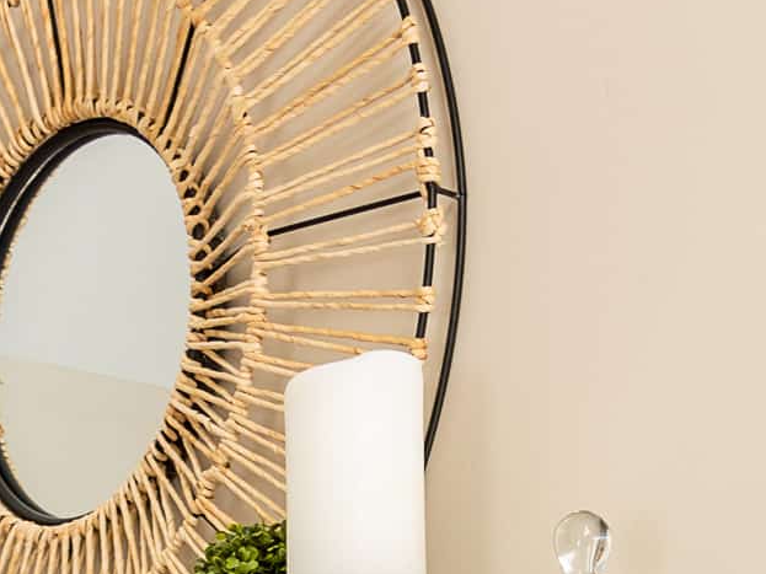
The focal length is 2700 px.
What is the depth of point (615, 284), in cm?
195.6
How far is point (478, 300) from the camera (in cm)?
206.2
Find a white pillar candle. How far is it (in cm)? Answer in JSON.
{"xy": [357, 475], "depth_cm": 183.1}
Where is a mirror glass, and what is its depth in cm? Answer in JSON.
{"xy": [90, 325], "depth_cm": 238.9}
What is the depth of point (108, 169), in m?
2.408
